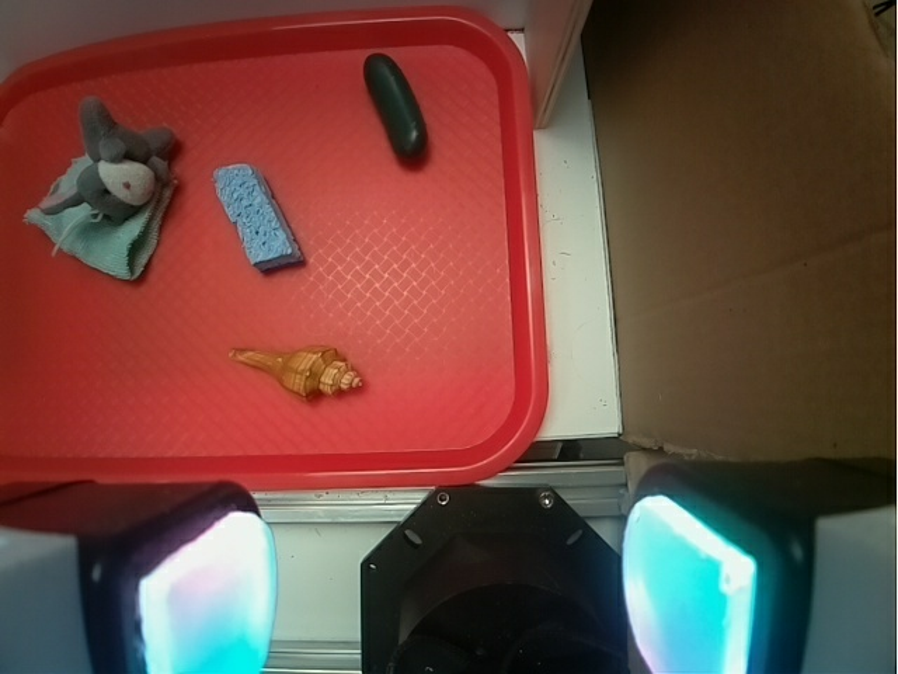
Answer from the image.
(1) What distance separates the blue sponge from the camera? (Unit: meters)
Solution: 0.269
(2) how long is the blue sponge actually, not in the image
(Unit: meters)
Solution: 0.068
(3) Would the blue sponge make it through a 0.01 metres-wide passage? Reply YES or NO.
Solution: NO
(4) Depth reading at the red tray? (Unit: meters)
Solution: 0.277
